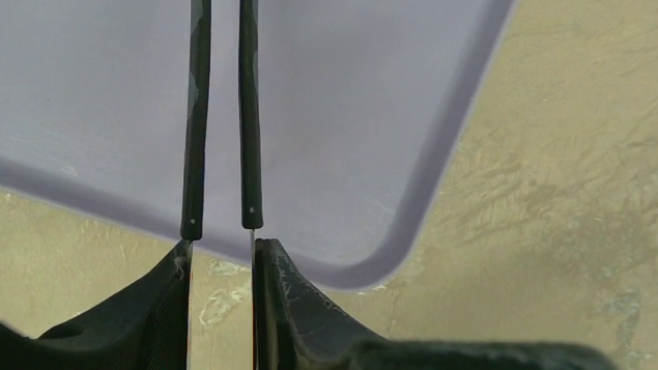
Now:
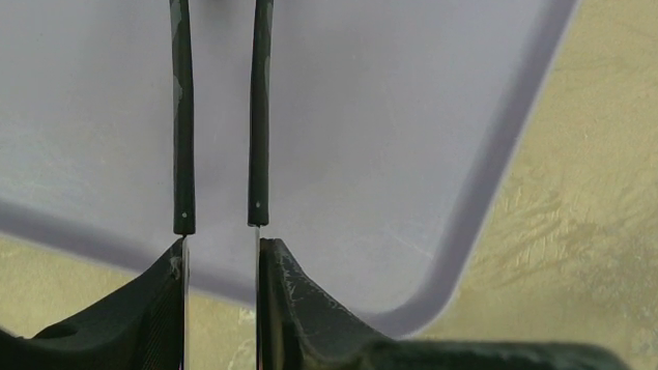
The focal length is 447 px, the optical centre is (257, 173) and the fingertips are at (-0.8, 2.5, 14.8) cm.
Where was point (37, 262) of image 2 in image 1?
[19, 211]
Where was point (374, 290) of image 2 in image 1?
[338, 245]
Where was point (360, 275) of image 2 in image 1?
[324, 230]
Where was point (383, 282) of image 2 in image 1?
[348, 237]
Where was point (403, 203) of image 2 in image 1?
[366, 162]
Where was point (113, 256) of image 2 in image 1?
[99, 209]
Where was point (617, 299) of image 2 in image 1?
[577, 259]
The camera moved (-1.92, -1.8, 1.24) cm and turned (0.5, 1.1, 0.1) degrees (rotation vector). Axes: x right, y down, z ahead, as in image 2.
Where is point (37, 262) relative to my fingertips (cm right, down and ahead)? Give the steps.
Same point in image 1: (19, 211)
Lens distortion: small
With the camera's turn undone = (19, 211) rotated by (-0.5, -1.1, -0.1) degrees = (8, 216)
Shift in y = 216 − 262 = -46 px
Pixels from centre = 216 − 173 = 43 px
Depth = (focal length × move down − pixels from centre × move ahead) ÷ shift = (447 × (-1.8) − 43 × 1.24) ÷ (-46) = (-804.6 − 53.32) ÷ (-46) = -857.92 ÷ (-46) = 18.7 cm
Right of the camera = (x − centre x) × depth ÷ focal length = (37 − 257) × 18.7 ÷ 447 = -9.2 cm
Down from the camera = (y − centre y) × depth ÷ focal length = (262 − 173) × 18.7 ÷ 447 = 3.7 cm
From the fingertips = (right, down, depth) − fingertips = (-9.2, 3.7, 18.7) − (-0.8, 2.5, 14.8) = (-8.4, 1.2, 3.9) cm
Between the fingers? no
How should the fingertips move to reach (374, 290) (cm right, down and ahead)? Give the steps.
Same point in image 1: (338, 245)
Lens distortion: small
With the camera's turn undone = (338, 245) rotated by (-0.5, -1.1, -0.1) degrees = (329, 249)
Shift in x = 329 − 374 = -45 px
Pixels from centre = 329 − 257 = 72 px
Depth = (focal length × move right − pixels from centre × move ahead) ÷ shift = (447 × (-1.92) − 72 × 1.24) ÷ (-45) = (-858.24 − 89.28) ÷ (-45) = -947.52 ÷ (-45) = 21.1 cm
Right of the camera = (x − centre x) × depth ÷ focal length = (374 − 257) × 21.1 ÷ 447 = 5.5 cm
Down from the camera = (y − centre y) × depth ÷ focal length = (290 − 173) × 21.1 ÷ 447 = 5.5 cm
From the fingertips = (right, down, depth) − fingertips = (5.5, 5.5, 21.1) − (-0.8, 2.5, 14.8) = (6.3, 3.0, 6.3) cm
Between the fingers? no
